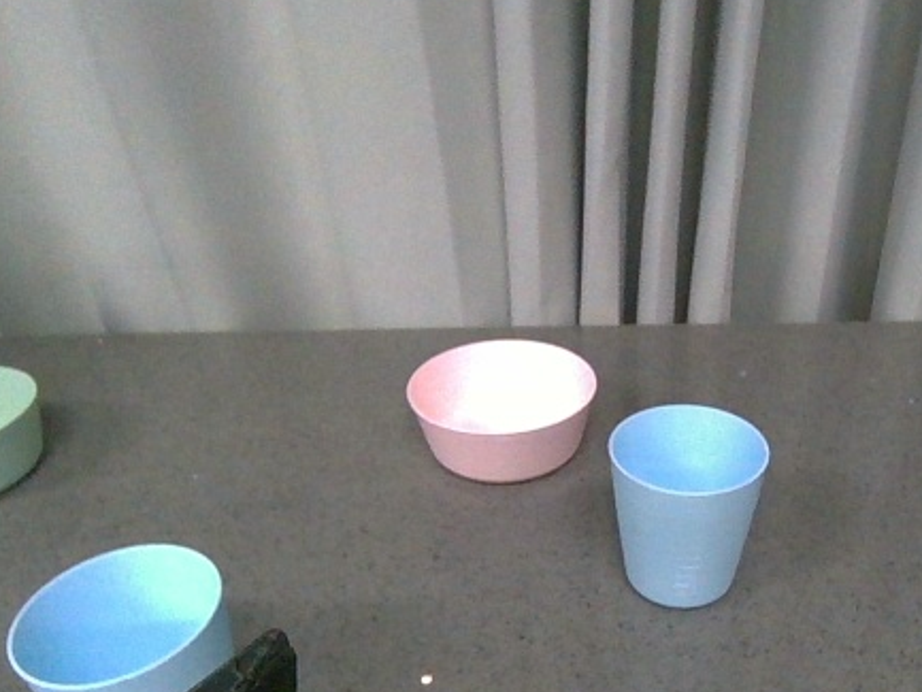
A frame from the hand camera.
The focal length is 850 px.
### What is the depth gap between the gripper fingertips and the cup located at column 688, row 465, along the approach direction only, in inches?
About 12.2 inches.

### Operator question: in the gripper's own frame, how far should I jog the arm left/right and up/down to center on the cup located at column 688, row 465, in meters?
Right 0.052 meters / down 0.157 meters.

